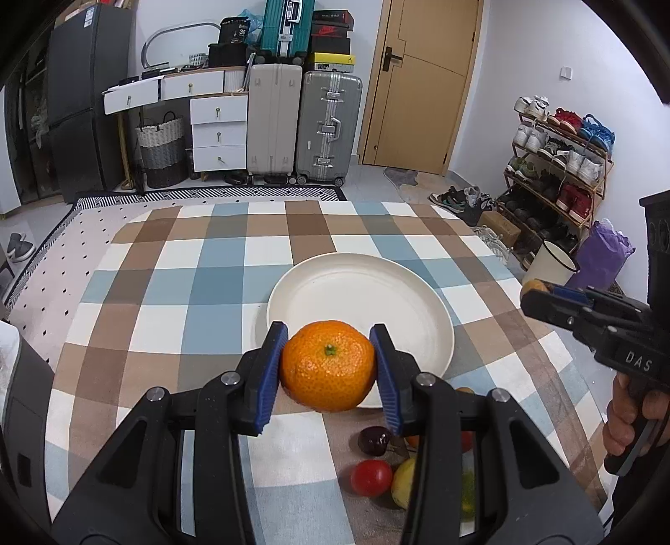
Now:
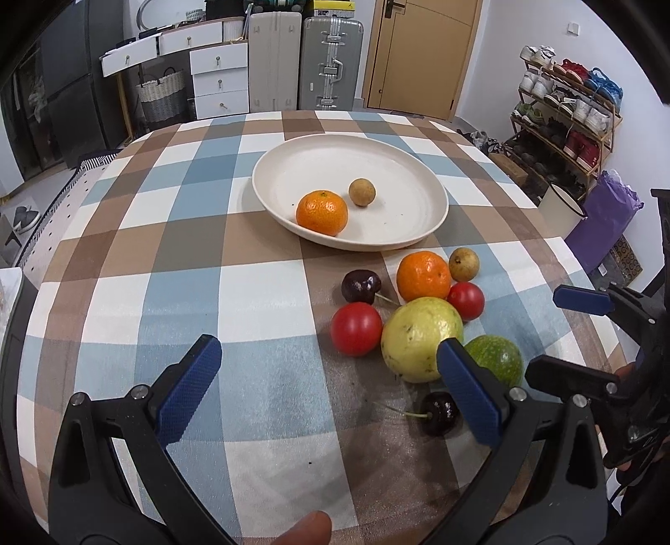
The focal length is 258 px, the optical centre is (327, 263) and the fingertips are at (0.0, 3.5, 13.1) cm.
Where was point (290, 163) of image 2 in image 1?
[302, 290]
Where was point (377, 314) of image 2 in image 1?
[388, 467]
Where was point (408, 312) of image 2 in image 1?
[415, 472]
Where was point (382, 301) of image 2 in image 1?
[392, 449]
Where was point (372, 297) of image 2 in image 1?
[384, 448]
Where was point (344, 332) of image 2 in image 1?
[362, 483]
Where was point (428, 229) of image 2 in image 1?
[436, 370]
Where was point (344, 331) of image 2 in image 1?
[361, 482]
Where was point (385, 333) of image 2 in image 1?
[395, 483]
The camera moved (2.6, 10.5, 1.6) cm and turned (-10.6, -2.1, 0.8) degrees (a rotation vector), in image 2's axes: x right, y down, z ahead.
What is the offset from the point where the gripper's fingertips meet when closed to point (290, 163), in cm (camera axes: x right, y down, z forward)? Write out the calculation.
Match in image 1: (302, 290)
Lens distortion: too large to triangulate
Depth by eye ≈ 32.1 cm
Right of the camera ≈ -4.9 cm
Down from the camera ≈ -13.2 cm
From the fingertips = (right, down, depth) − fingertips = (-4.9, -13.2, 32.1) − (0.0, 3.5, 13.1) = (-4.9, -16.7, 19.0) cm
Between the fingers? no
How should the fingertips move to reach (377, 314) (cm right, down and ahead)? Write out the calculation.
Match in image 1: (388, 467)
Lens distortion: too large to triangulate
Depth by eye ≈ 17.1 cm
Right of the camera = (x − centre x) × depth / focal length = (377 − 327) × 17.1 / 258 = 3.3 cm
Down from the camera = (y − centre y) × depth / focal length = (314 − 263) × 17.1 / 258 = 3.4 cm
From the fingertips = (right, down, depth) − fingertips = (3.3, 3.4, 17.1) − (0.0, 3.5, 13.1) = (3.3, -0.1, 4.0) cm
Between the fingers? no
